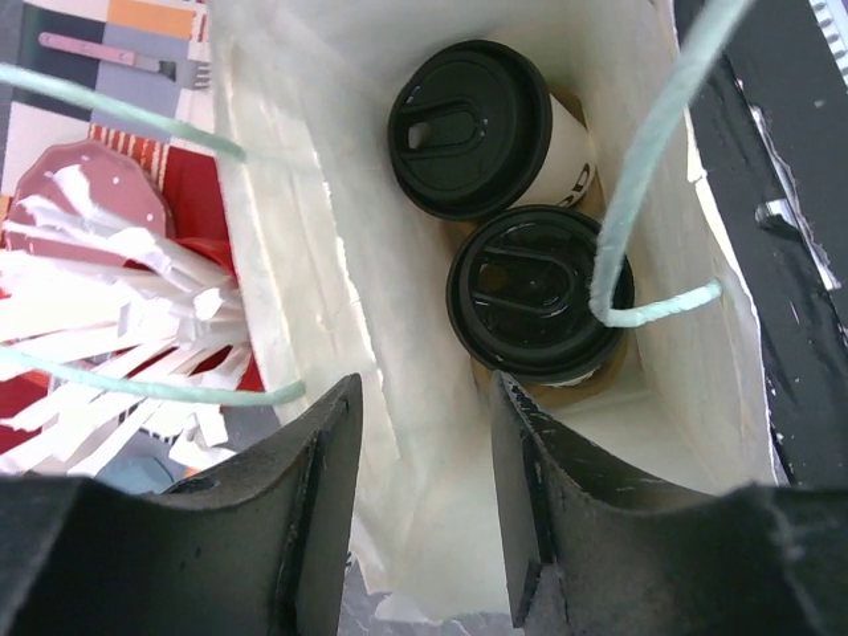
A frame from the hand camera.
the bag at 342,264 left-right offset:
left 3.1 cm
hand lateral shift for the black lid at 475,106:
right 2.2 cm
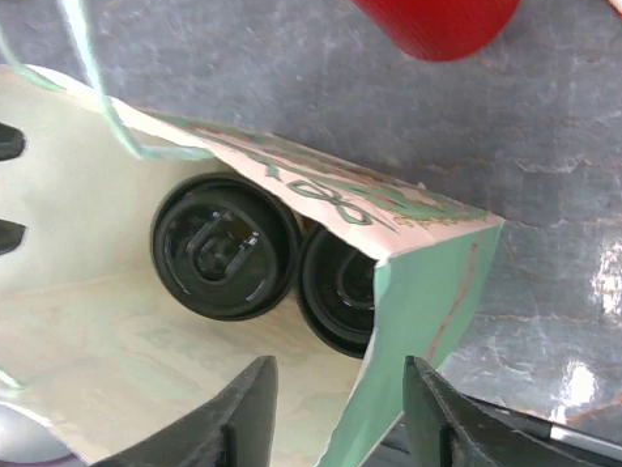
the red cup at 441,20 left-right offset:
right 5.9 cm
